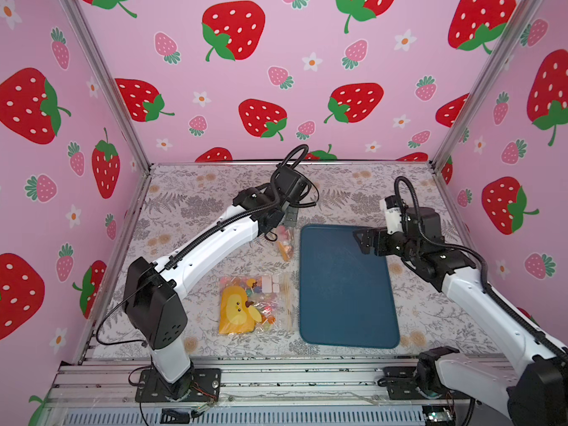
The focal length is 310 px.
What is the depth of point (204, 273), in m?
0.506
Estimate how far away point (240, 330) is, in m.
0.828
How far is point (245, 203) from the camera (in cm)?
57.0
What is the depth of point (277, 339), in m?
0.828
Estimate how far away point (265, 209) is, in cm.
54.0
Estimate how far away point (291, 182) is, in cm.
61.0
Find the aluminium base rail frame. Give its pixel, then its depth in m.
(359, 385), 0.769 m
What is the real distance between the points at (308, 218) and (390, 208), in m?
0.376
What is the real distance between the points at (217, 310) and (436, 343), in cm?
60.2
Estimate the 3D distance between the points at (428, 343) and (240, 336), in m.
0.505
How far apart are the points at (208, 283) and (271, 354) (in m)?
0.276
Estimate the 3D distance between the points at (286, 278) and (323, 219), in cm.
25.6
